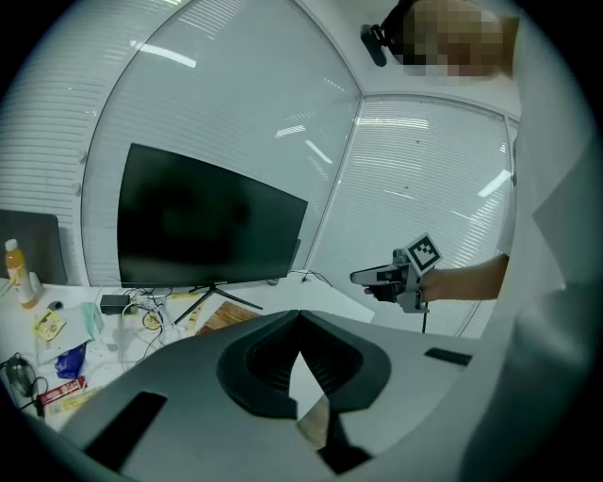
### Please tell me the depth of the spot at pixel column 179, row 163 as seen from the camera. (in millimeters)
250 millimeters

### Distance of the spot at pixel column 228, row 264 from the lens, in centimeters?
43.5 centimeters

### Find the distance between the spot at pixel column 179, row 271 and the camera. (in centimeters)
32.6 centimeters

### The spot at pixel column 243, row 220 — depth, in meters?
0.426 meters

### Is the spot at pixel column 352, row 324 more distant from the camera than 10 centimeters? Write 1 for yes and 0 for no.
0

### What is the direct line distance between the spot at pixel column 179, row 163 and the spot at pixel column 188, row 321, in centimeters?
44.4 centimeters

